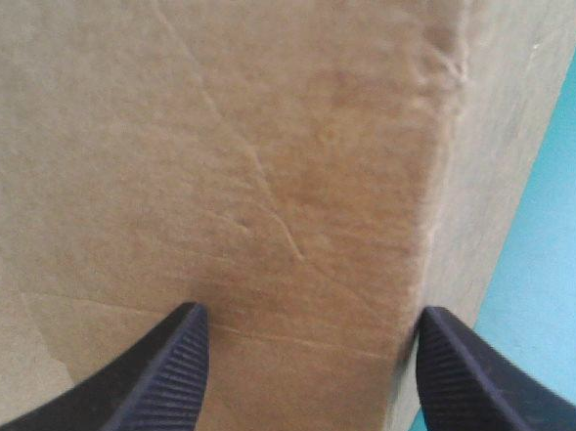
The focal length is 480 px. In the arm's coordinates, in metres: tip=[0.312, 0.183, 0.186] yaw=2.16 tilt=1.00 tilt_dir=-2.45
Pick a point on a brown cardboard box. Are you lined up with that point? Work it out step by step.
Brown cardboard box: pixel (306, 168)
Going straight down, the gripper lands at: (312, 338)
Offset right in the image ≈ 0.004 m
Offset up in the image ≈ 0.017 m
Image right, in the arm's axes = (cos(yaw), sin(yaw)) = (cos(2.16), sin(2.16)) = (-0.556, 0.831)
Image up, in the arm's axes = (-sin(yaw), cos(yaw)) = (-0.831, -0.556)
Move = offset right × image right + offset up × image up = 0.004 × (-0.556, 0.831) + 0.017 × (-0.831, -0.556) = (-0.016, -0.006) m
New position = tip + move = (0.312, 0.183) + (-0.016, -0.006) = (0.296, 0.177) m
Length of the move = √((-0.016)² + (-0.006)²) = 0.017 m
Lined up (within 0.02 m)? 0.017 < 0.02, so yes
